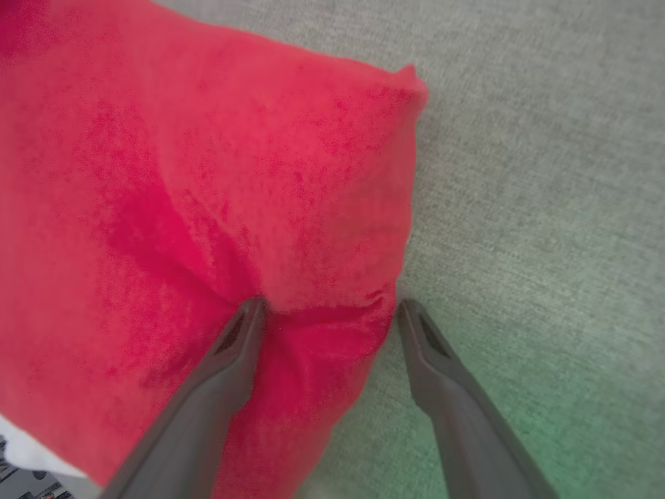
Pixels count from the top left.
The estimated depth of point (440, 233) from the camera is 10 cm.
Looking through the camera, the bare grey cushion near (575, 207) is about 9 cm away.
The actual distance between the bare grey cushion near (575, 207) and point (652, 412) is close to 5 cm.
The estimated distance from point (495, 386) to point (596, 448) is 3 cm.
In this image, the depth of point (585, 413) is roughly 9 cm.
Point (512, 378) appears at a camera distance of 9 cm.
